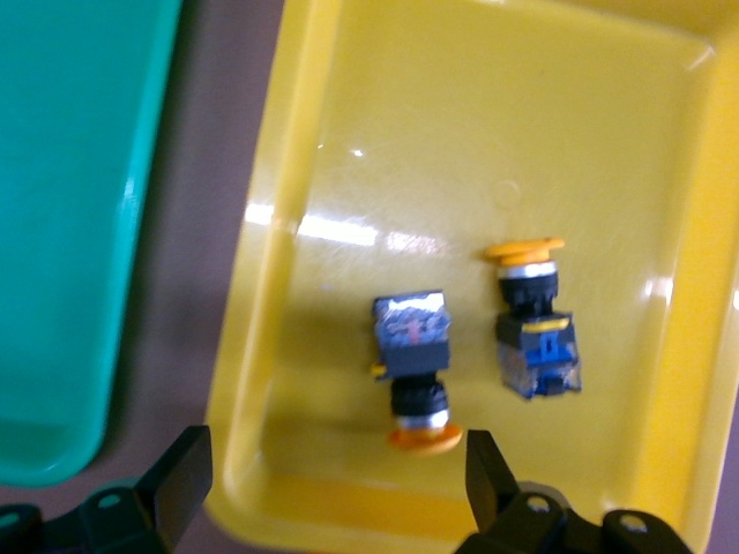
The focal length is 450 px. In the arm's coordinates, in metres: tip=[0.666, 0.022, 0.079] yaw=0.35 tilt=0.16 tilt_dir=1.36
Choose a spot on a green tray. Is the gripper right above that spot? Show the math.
Green tray: pixel (69, 231)
Going straight down, the gripper lands at: (339, 391)
Gap right in the picture ≈ -0.137 m
Gap up in the picture ≈ 0.087 m
Picture right, in the arm's axes = (cos(yaw), sin(yaw)) = (cos(0.35), sin(0.35)) = (0.939, 0.343)
Picture up, in the arm's axes = (-sin(yaw), cos(yaw)) = (-0.343, 0.939)
Move = gap right × picture right + gap up × picture up = -0.137 × (0.939, 0.343) + 0.087 × (-0.343, 0.939) = (-0.158, 0.035) m
Target = tip + move = (0.666, 0.022) + (-0.158, 0.035) = (0.508, 0.057) m
Distance to move = √((-0.158)² + 0.035²) = 0.162 m
Lined up (within 0.02 m)? 0.162 ≥ 0.02, so no
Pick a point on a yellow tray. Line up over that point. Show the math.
Yellow tray: pixel (462, 114)
Going straight down, the gripper lands at: (339, 391)
Gap right in the picture ≈ 0.070 m
Gap up in the picture ≈ 0.150 m
Picture right, in the arm's axes = (cos(yaw), sin(yaw)) = (cos(0.35), sin(0.35)) = (0.939, 0.343)
Picture up, in the arm's axes = (-sin(yaw), cos(yaw)) = (-0.343, 0.939)
Move = gap right × picture right + gap up × picture up = 0.070 × (0.939, 0.343) + 0.150 × (-0.343, 0.939) = (0.014, 0.165) m
Target = tip + move = (0.666, 0.022) + (0.014, 0.165) = (0.680, 0.187) m
Distance to move = √(0.014² + 0.165²) = 0.166 m
Already lined up (within 0.02 m)? 0.166 ≥ 0.02, so no
